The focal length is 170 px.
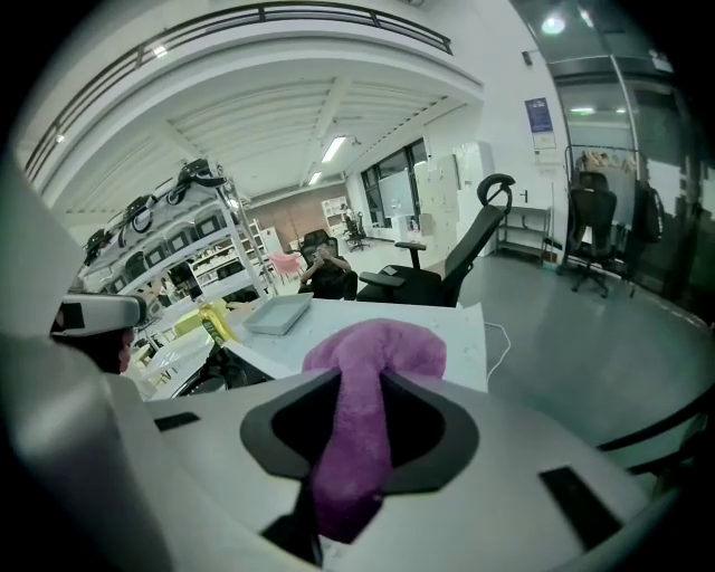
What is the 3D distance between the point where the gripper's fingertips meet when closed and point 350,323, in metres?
0.278

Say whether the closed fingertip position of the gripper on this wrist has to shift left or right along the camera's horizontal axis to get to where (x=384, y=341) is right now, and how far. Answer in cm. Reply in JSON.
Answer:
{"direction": "right", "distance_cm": 2.2}

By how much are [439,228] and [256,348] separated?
315.8cm

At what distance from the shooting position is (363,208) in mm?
5382

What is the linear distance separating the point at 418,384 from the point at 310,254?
227.0cm

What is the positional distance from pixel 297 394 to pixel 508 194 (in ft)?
3.185

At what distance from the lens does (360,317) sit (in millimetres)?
390

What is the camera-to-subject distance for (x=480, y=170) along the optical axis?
5.743 ft

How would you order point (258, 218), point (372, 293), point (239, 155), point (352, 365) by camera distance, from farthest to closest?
point (258, 218) → point (239, 155) → point (372, 293) → point (352, 365)

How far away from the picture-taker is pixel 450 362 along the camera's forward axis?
0.734ft

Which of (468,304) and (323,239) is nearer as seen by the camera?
(468,304)

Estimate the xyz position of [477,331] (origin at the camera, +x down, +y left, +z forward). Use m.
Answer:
(0.075, -0.199, 0.253)

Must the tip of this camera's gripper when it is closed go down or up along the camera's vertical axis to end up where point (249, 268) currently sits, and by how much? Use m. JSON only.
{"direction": "up", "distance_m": 0.200}

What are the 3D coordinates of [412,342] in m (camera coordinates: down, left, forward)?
(0.037, -0.034, 0.109)

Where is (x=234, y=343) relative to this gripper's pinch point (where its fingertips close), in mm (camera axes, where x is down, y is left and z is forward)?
(56, 244, 170)

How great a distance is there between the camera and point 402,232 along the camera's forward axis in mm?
4178

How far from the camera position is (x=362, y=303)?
1.455 ft

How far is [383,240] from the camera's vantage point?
5.383 metres

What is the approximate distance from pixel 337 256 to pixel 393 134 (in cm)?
340.7

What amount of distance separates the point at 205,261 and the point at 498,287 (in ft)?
25.857

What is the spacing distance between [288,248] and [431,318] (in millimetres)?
5818

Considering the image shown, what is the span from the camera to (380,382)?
90 millimetres

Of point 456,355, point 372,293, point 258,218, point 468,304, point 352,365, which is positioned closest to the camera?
point 352,365

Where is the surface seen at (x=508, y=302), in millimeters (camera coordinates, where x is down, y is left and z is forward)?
(133, -1366, 1277)

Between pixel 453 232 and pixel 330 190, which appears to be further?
pixel 330 190

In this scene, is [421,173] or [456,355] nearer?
[456,355]

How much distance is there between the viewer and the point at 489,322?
46.10 inches
